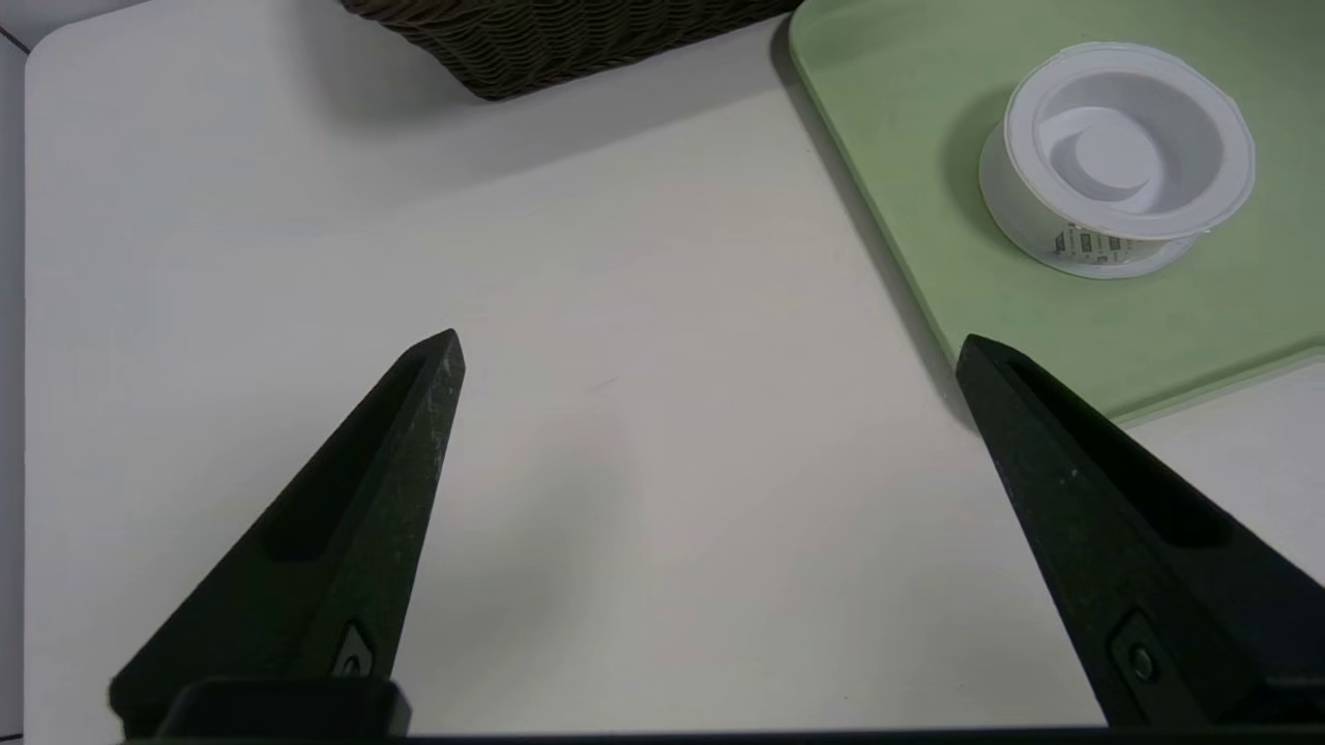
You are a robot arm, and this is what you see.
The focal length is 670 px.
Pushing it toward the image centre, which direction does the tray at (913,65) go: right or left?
Left.
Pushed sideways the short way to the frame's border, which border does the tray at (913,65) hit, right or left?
Right.
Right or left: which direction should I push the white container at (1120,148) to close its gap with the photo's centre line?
Left.
